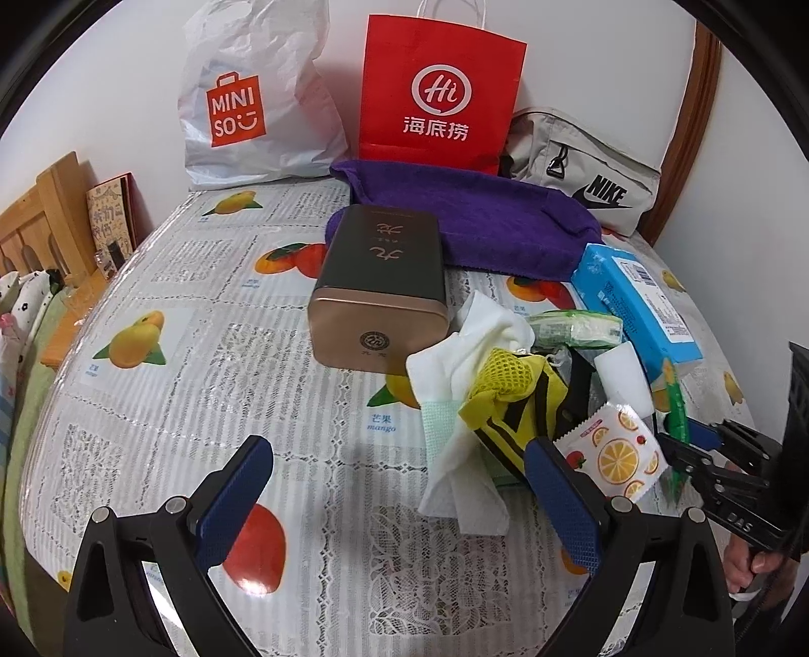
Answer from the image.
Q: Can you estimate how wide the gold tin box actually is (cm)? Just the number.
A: 7.5
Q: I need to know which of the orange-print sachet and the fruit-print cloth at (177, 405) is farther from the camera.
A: fruit-print cloth
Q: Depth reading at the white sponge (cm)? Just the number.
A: 15.7
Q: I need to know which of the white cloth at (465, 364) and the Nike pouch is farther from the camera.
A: Nike pouch
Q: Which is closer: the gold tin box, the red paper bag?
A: gold tin box
